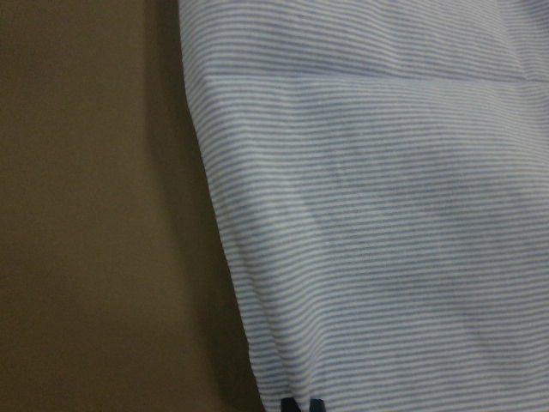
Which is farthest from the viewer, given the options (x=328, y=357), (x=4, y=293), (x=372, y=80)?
(x=372, y=80)

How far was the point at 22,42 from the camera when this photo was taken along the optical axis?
15.1cm

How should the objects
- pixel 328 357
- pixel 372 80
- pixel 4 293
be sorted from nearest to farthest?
pixel 4 293 → pixel 328 357 → pixel 372 80

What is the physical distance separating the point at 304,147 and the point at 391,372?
0.099 m

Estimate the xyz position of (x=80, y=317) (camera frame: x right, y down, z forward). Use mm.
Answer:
(-69, 39, 142)

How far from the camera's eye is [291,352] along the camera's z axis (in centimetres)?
14.5

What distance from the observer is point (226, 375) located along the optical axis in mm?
153

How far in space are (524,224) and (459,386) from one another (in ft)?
0.257

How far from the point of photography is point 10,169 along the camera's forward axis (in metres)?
0.143

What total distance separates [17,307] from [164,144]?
7.8 cm

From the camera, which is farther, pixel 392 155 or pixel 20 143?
pixel 392 155

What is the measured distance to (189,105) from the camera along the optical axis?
165 millimetres

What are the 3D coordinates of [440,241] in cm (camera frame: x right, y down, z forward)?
(7.2, 1.5, 17.4)

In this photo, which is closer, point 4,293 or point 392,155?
point 4,293

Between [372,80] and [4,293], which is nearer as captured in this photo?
[4,293]

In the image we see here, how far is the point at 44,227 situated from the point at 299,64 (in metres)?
0.120

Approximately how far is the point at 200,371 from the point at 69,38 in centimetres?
13.9

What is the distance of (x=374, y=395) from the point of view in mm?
157

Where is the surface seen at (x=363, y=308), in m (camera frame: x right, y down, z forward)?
(0.036, 0.041, 0.164)

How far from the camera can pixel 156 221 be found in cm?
15.6

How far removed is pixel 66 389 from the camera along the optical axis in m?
0.136

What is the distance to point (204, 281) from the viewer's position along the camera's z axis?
0.515 feet
